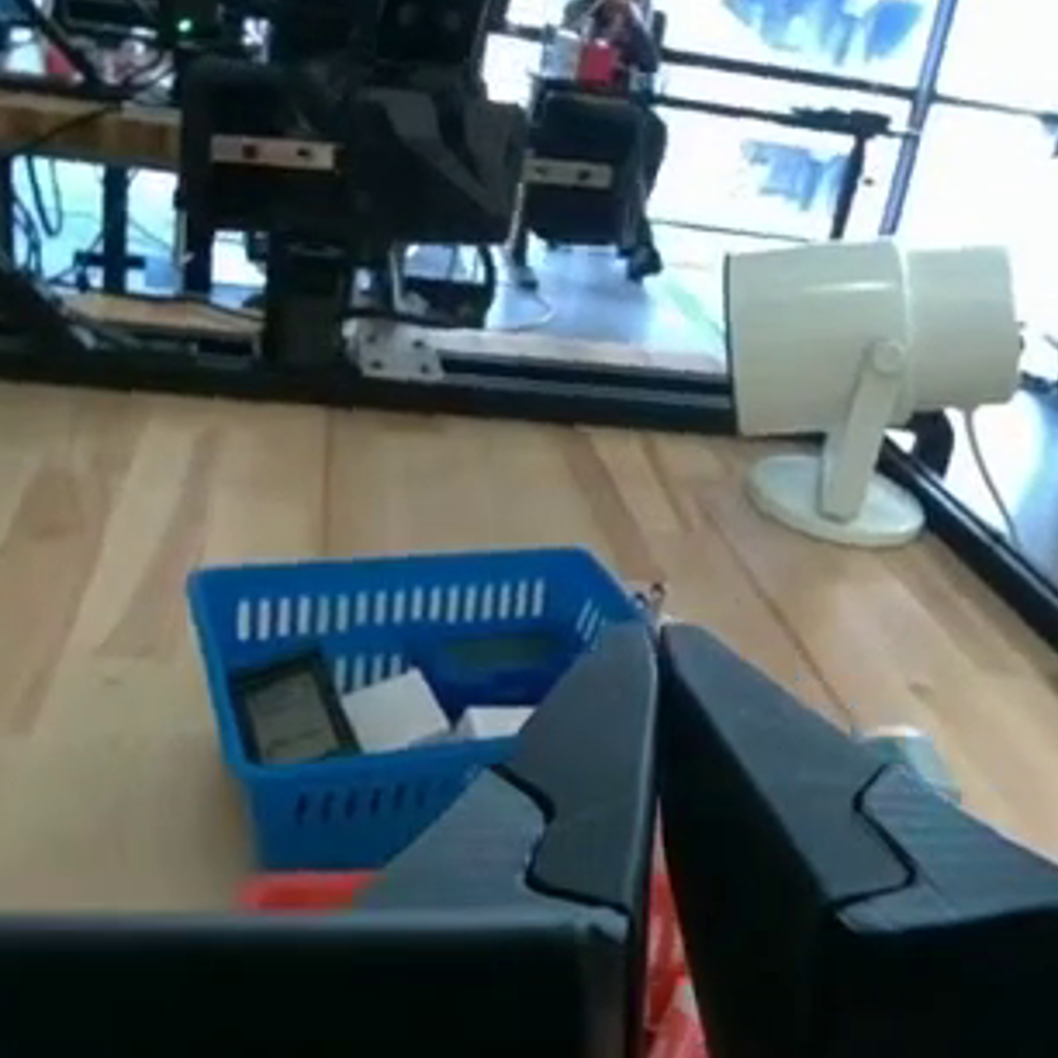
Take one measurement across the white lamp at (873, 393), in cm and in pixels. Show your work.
Physical span ≈ 16.4 cm
Endpoints: (873, 243), (873, 544)
Span in pixels = 544 - 243 = 301 px
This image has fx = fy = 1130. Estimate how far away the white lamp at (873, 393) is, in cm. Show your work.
Distance = focal length × physical span / span in pixels = 1130 × 16.4 / 301 = 61.6 cm
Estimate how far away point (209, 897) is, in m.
0.331
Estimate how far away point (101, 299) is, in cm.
78.0
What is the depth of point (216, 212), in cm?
45.5
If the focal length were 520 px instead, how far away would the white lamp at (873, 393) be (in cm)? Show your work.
Distance = focal length × physical span / span in pixels = 520 × 16.4 / 301 = 28.3 cm
